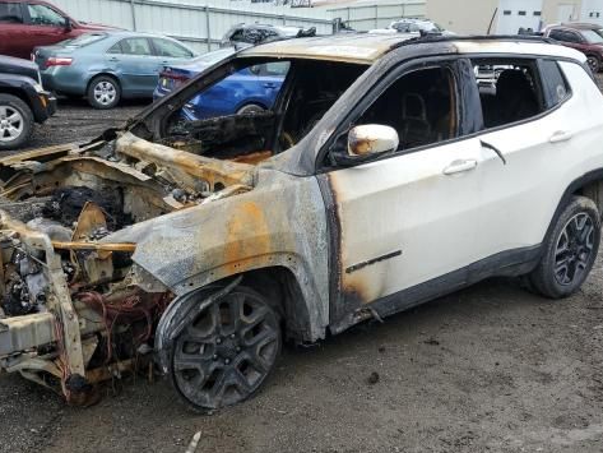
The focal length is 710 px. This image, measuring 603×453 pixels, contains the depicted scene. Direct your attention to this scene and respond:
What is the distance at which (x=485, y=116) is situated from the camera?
4.63 metres

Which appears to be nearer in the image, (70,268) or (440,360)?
(70,268)

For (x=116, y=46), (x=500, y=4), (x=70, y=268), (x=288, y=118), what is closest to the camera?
(x=70, y=268)

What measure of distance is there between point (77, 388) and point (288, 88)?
9.63 ft

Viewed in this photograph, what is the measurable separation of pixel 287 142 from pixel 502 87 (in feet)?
5.16

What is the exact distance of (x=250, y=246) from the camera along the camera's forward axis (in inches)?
132

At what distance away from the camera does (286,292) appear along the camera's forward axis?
12.1 feet

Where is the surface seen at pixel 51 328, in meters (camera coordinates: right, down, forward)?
(-1.13, 0.46, 3.17)

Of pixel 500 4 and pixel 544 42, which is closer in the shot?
pixel 544 42

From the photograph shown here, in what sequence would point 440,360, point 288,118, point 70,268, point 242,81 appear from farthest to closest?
1. point 242,81
2. point 288,118
3. point 440,360
4. point 70,268

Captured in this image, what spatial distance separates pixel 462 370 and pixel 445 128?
1.45m

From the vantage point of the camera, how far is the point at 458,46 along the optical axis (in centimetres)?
428

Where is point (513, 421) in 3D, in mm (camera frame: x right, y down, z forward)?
(1076, 993, 3638)

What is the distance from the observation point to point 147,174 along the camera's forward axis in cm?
415

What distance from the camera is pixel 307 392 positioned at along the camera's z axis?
150 inches

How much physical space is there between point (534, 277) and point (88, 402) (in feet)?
10.2

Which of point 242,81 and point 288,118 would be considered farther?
point 242,81

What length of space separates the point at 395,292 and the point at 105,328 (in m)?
1.61

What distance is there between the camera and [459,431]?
3531 millimetres

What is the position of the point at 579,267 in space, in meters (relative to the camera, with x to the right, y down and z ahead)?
(1.99, 0.29, 5.17)

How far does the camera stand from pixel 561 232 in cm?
486

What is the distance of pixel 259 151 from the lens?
5.35m

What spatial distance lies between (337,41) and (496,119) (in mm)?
1177
